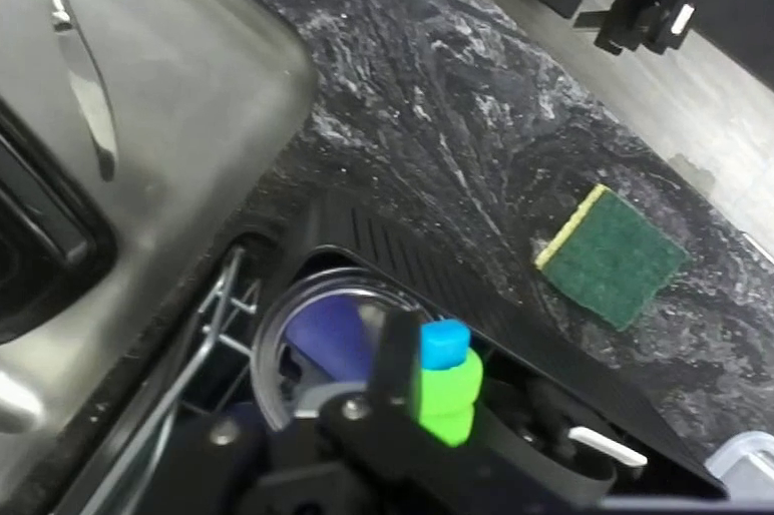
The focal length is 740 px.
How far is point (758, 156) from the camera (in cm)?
153.1
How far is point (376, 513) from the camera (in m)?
0.11
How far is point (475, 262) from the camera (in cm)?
48.1
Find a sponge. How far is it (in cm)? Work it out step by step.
Position in the image: (613, 258)
Edges: (574, 301), (645, 217)
Size in pixels = sqrt((645 - 574)**2 + (301 - 217)**2) = 110 px
Real size ~ 7.2 cm
Depth = focal length * real size / size in pixels = 740 * 7.2 / 110 = 48.4 cm
